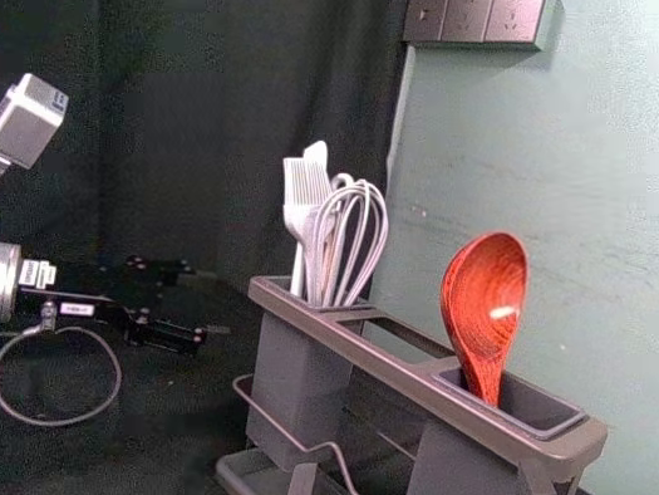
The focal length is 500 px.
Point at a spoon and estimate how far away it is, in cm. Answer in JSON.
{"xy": [483, 282], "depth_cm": 26.2}
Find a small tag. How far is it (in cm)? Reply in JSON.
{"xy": [68, 307], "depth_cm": 36.1}
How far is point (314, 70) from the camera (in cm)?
85.8
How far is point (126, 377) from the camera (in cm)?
47.9
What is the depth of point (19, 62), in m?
0.623
